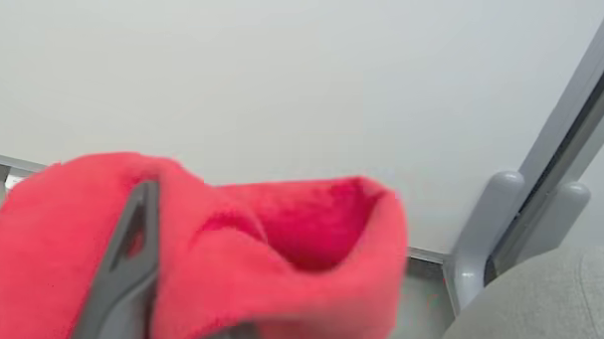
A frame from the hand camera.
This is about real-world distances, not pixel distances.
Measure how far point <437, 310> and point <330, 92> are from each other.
39.1 cm.
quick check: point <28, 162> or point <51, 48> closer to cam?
Point <51, 48>.
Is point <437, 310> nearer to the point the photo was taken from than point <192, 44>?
Nope.
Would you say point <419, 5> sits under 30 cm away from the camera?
Nope.
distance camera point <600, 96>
64.5 cm.
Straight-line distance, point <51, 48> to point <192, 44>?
21.0 cm.
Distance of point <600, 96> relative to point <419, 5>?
23.6 cm.
